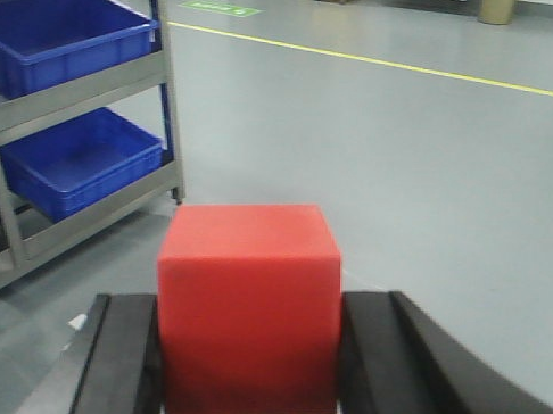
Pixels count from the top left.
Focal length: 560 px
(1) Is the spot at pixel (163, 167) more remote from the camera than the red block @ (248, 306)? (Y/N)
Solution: Y.
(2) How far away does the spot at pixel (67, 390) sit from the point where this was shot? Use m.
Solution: 0.087 m.
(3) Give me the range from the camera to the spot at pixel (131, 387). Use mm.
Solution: 88 mm.
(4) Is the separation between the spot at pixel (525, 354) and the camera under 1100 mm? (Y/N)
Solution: N.
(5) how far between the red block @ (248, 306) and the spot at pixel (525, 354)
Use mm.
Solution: 1467 mm.
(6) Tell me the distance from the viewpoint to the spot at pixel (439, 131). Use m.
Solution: 2.522 m.
